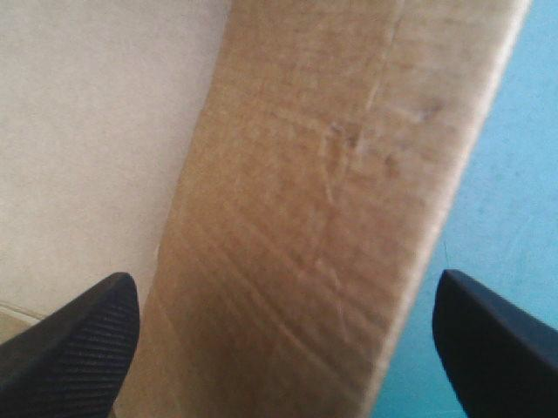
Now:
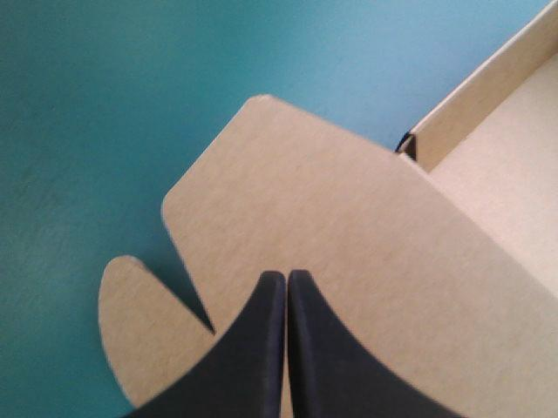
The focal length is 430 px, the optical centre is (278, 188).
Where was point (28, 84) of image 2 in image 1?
out of view
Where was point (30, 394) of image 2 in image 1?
out of view
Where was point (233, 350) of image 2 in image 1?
on the gripper
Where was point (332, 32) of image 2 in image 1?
out of view
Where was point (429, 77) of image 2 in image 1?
out of view
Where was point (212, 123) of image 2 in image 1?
out of view
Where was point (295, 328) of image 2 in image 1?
on the gripper
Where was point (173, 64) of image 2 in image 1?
out of view
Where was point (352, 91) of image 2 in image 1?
out of view
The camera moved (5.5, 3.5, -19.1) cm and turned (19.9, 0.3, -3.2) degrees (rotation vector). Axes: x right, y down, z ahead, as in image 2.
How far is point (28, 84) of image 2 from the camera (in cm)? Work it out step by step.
Same point in image 1: out of view, so can't triangulate
Estimated depth ≈ 39.2 cm
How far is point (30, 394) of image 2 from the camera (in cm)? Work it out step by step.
Same point in image 1: out of view, so can't triangulate
Estimated depth ≈ 34.2 cm
